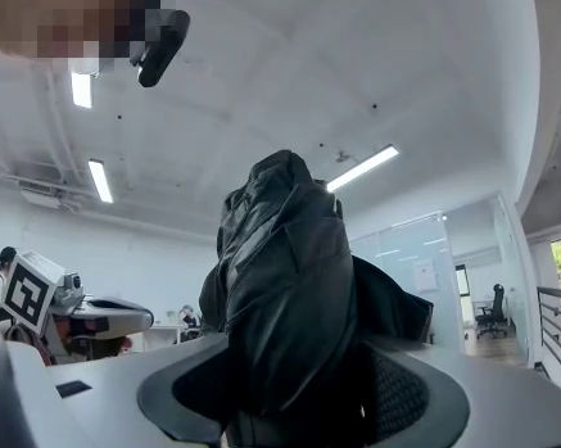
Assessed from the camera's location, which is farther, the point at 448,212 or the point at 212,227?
the point at 212,227

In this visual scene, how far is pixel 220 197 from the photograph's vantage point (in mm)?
4786

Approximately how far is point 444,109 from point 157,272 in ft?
20.32

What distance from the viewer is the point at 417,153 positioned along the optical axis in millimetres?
2814

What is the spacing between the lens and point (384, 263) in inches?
119.71

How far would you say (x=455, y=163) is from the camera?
91.37 inches

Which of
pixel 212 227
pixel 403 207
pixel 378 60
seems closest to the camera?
pixel 378 60

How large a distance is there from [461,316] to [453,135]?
2.85m

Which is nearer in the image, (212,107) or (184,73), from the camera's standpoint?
(184,73)

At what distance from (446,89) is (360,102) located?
3.998 feet

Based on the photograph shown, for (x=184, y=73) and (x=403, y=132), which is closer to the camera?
(x=184, y=73)

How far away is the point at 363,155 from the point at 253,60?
2.39 metres

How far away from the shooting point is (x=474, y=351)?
85.53 inches

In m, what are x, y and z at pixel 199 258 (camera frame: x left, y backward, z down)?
(2.017, -4.695, 0.836)

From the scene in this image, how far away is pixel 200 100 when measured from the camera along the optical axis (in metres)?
2.43

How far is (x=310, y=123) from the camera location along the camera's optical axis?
9.180 feet

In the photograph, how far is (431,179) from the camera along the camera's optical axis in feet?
8.60

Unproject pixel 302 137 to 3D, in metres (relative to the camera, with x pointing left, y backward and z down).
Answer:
(-0.334, -3.069, -1.419)

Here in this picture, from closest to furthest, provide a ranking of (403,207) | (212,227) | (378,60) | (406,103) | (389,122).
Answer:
(378,60) < (406,103) < (389,122) < (403,207) < (212,227)

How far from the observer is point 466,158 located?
7.126 ft

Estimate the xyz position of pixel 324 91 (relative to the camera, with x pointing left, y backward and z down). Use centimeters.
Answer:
(-53.0, -228.5, -176.3)

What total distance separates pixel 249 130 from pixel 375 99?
191.3cm

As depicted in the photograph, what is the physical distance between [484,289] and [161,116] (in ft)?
24.56
